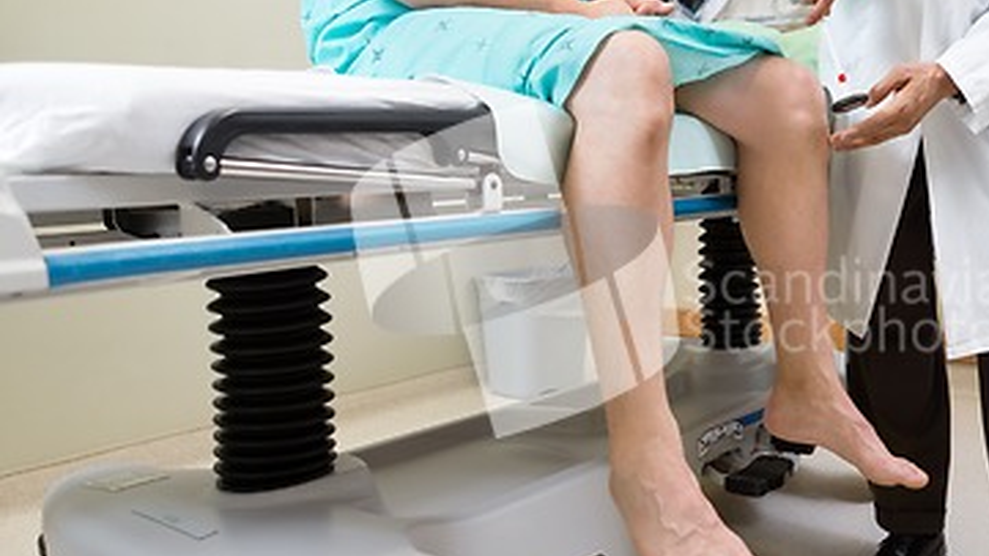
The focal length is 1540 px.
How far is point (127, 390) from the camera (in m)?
2.818
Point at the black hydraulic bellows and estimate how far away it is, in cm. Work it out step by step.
Location: (272, 382)
Edge pixels: (272, 272), (272, 488)
Apparent size = 488 - 272 = 216 px
Physical size ≈ 25.1 cm
Depth = focal length * physical size / apparent size = 1540 * 25.1 / 216 = 179.0 cm
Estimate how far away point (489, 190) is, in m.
1.634
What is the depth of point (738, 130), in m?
1.877
